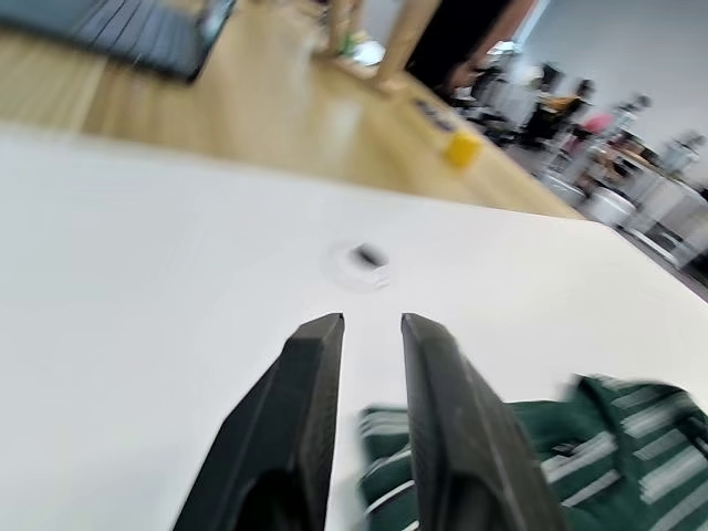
In the comparison between the surface at column 560, row 496 and the small yellow block at column 462, row 147, the closer to the camera is the surface at column 560, row 496.
In this photo, of the surface at column 349, row 261 and the surface at column 459, row 168, the one closer to the camera is the surface at column 349, row 261.
The depth of the surface at column 374, row 79 is 71 cm.
In camera coordinates, the surface at column 554, row 397 has a depth of 23 cm.
distance from the small yellow block at column 462, row 147 to the surface at column 560, row 496 is roughly 54 cm
Measured from the camera, the surface at column 691, row 428 is 26 cm away.
The depth of the surface at column 662, row 416 is 26 cm.
